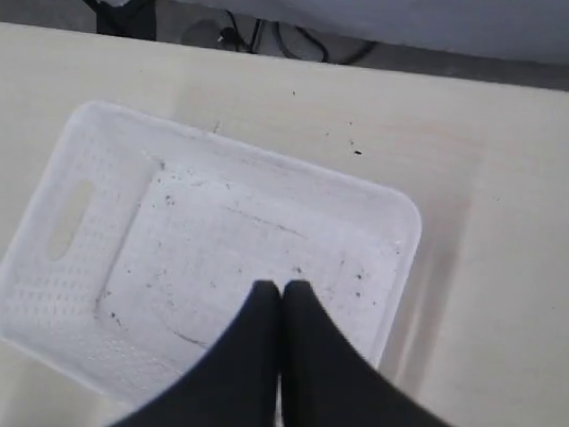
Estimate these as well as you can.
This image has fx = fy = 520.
* **the spot at (159, 290) z distance from camera:** 366 millimeters.
* **the spot at (121, 243) → the spot at (378, 273) length:** 183 millimeters.
* **shallower of the spot at (173, 139) and the spot at (91, 318):** The spot at (173, 139).
* **the spot at (173, 139) distance from the spot at (398, 324):** 180 millimeters.
* **the spot at (121, 243) camera distance:** 378 millimeters.
* **camera range to the spot at (282, 275):** 347 millimeters.
* **camera depth of the spot at (378, 273):** 334 millimeters.
